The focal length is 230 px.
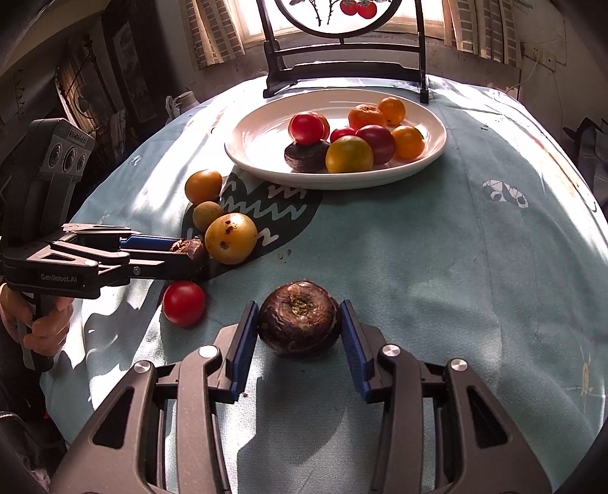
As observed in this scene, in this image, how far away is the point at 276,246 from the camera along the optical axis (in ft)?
0.583

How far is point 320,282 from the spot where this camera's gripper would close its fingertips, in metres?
0.028

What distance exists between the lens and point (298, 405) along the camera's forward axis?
0.340 ft

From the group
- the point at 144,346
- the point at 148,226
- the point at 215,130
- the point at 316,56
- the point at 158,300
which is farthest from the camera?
the point at 316,56

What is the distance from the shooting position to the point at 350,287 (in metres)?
0.141

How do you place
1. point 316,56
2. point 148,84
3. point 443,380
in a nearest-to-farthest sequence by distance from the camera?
point 443,380, point 316,56, point 148,84

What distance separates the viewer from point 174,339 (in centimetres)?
14.0

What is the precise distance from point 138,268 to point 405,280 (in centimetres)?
16.3

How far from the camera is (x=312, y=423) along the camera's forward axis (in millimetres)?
96

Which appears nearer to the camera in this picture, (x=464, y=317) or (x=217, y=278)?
(x=464, y=317)

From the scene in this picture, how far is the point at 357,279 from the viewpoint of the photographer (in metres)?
0.143

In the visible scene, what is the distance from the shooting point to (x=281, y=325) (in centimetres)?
10.5

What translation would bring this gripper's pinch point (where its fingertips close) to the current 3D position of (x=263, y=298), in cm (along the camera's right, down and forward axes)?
(-2.6, -0.3, 2.2)

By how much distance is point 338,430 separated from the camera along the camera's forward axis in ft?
0.293

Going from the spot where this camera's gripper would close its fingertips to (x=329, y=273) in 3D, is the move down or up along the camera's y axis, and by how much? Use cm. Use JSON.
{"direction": "up", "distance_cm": 2.0}

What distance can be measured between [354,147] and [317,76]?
1.355ft

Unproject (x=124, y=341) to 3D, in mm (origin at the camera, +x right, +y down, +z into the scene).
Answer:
(-149, 78, 143)

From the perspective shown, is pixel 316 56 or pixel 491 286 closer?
pixel 491 286

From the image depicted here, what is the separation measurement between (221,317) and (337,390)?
0.089 m

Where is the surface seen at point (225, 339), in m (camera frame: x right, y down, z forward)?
(-0.031, 0.038, 0.089)

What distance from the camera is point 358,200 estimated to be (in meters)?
0.184

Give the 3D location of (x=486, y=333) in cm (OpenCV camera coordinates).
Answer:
(10.7, 4.9, 9.6)

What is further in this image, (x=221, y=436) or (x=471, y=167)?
(x=471, y=167)

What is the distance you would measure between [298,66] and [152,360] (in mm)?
603

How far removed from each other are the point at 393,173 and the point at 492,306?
117 mm

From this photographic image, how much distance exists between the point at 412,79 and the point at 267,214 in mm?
444

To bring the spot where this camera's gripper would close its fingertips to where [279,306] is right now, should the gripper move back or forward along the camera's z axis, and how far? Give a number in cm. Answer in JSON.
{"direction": "back", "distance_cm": 1.8}
